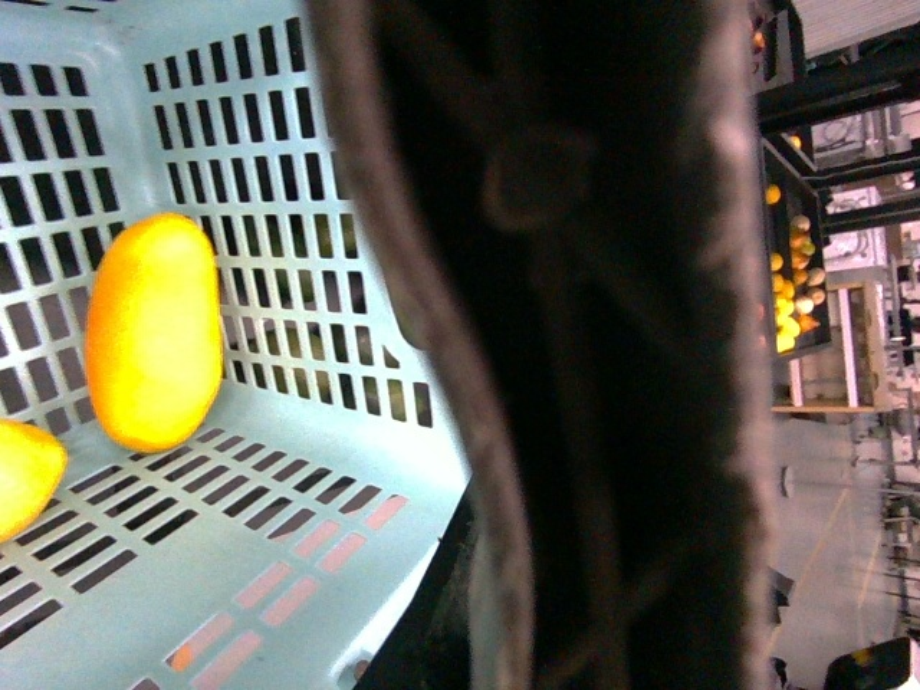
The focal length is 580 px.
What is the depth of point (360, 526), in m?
0.258
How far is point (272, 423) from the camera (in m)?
0.321
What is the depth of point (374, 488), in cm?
28.1
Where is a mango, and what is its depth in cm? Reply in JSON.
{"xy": [153, 332], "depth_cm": 26.9}
